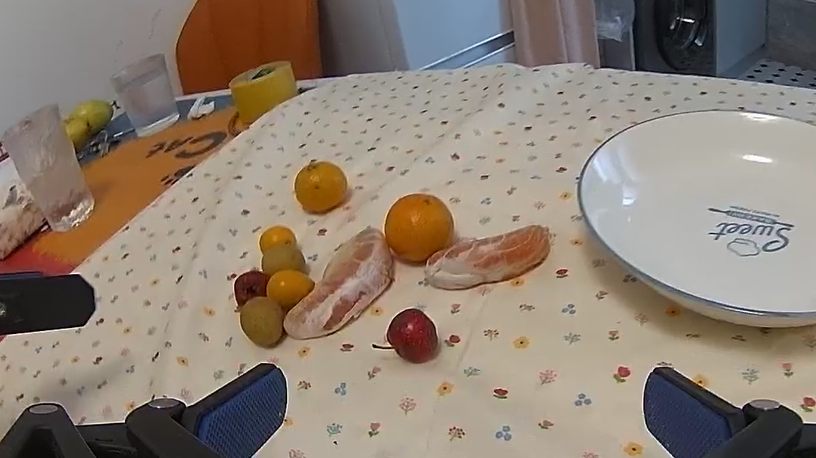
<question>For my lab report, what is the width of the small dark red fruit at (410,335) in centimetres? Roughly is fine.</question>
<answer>3 centimeters.</answer>
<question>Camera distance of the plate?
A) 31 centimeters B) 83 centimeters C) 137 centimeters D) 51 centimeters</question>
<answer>A</answer>
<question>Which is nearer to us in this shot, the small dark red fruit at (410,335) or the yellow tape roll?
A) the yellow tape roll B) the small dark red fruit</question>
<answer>B</answer>
